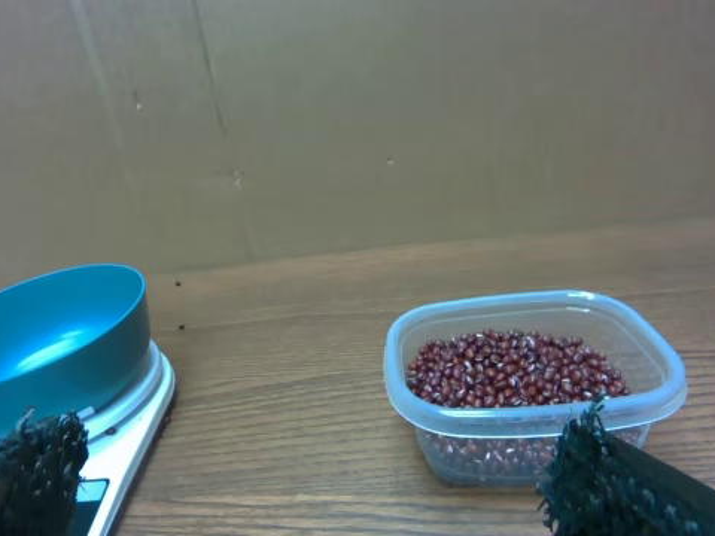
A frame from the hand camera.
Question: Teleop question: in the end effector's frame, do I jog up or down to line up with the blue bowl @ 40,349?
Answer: Down.

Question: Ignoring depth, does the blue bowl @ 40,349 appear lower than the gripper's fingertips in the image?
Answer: No.

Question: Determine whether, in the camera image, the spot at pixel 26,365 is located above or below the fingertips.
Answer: Above.

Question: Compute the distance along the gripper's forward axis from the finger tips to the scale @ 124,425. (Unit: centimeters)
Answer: Approximately 20.1 centimeters.

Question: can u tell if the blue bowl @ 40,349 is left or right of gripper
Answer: Left.

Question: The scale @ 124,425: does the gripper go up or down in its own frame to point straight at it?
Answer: Down.

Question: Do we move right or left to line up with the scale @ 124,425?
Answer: Left.

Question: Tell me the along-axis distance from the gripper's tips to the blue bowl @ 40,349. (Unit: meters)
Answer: Approximately 0.282 meters.

